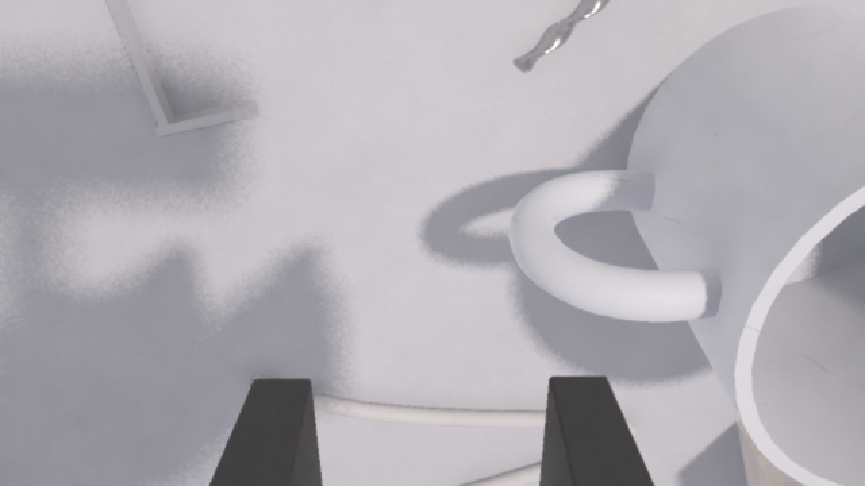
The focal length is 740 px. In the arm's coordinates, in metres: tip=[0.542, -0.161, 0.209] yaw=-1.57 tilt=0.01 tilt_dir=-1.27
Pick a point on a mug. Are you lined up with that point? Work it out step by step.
Mug: at (745, 218)
Where the gripper would land: (424, 111)
Gap right in the picture: about 0.058 m
Gap up in the picture: about 0.002 m
Picture right, in the arm's axes = (cos(yaw), sin(yaw)) = (cos(-1.57), sin(-1.57)) = (0.001, -1.000)
Picture up, in the arm's axes = (-sin(yaw), cos(yaw)) = (1.000, 0.001)
Move = gap right * picture right + gap up * picture up = 0.058 * (0.001, -1.000) + 0.002 * (1.000, 0.001) = (0.002, -0.058) m
Goal = tip + move = (0.542, -0.161) + (0.002, -0.058) = (0.544, -0.219) m
Distance to move = sqrt(0.002^2 + (-0.058)^2) = 0.058 m
Lined up (within 0.02 m)? 0.058 >= 0.02, so no
